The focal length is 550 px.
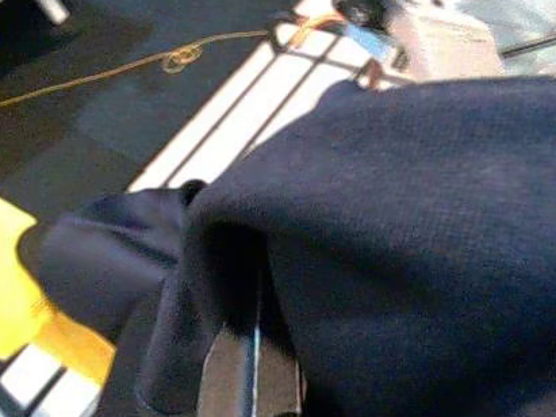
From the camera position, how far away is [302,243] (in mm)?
72

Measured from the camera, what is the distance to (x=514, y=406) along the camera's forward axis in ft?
0.212

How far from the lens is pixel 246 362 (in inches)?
2.93

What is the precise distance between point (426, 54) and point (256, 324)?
0.177 metres

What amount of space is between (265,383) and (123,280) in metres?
0.223

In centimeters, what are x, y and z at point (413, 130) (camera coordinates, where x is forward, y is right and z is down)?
(6.7, 1.7, -1.0)

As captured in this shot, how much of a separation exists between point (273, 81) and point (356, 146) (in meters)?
1.311

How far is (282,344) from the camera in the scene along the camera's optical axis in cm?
7.8

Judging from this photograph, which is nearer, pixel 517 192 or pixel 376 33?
pixel 517 192

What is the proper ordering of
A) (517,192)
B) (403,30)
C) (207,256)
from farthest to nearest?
1. (403,30)
2. (207,256)
3. (517,192)

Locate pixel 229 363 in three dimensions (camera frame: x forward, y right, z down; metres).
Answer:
(0.075, -0.007, 0.021)

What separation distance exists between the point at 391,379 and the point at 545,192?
0.029 m

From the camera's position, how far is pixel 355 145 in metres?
0.070

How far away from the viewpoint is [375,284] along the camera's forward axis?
6.7 cm

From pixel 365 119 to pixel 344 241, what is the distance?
16 mm

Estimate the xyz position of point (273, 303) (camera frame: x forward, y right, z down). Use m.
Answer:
(0.082, -0.001, 0.014)

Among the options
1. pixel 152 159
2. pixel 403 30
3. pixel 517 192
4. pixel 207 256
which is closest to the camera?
pixel 517 192

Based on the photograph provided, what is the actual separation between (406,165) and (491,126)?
0.44 inches

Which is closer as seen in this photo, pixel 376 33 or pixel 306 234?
pixel 306 234

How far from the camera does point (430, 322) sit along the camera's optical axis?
6.4 centimetres

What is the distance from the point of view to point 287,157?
0.073m

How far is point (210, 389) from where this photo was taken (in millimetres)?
73
